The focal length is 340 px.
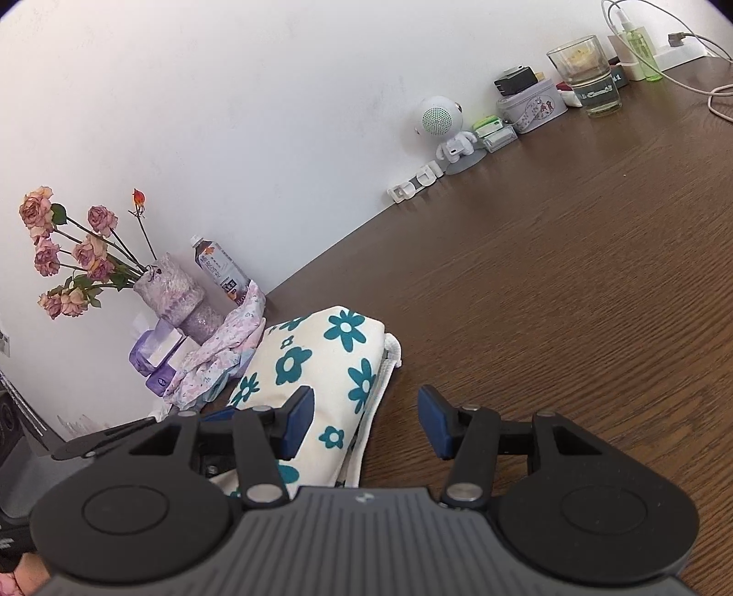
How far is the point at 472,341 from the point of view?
223 millimetres

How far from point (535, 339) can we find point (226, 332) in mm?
495

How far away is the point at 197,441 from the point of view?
0.240 ft

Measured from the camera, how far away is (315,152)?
1.965ft

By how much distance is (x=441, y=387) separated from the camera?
0.689 feet

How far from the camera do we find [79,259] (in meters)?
0.536

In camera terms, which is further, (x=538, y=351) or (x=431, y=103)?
(x=431, y=103)

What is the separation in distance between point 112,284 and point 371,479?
0.792 m

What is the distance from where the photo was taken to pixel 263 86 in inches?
20.85

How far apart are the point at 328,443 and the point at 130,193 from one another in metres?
0.823

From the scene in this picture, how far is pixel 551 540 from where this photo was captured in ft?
0.128

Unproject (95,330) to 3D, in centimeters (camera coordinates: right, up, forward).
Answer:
(-100.0, -7.2, 97.5)

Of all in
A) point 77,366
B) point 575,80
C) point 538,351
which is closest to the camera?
point 538,351

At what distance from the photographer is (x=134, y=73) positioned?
49.6cm

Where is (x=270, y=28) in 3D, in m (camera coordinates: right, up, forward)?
(-0.180, 0.528, 0.460)

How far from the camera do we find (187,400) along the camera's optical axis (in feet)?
1.491

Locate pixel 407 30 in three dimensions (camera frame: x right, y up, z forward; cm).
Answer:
(7.3, 49.1, 45.0)

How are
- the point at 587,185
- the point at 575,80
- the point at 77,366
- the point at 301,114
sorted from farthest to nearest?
the point at 77,366 > the point at 301,114 > the point at 575,80 > the point at 587,185

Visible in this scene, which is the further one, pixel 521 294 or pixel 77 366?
pixel 77 366

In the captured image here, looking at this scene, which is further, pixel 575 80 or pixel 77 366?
pixel 77 366

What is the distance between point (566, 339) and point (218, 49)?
0.737m

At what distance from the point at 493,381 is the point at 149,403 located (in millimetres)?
1418

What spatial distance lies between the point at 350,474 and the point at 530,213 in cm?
27.1
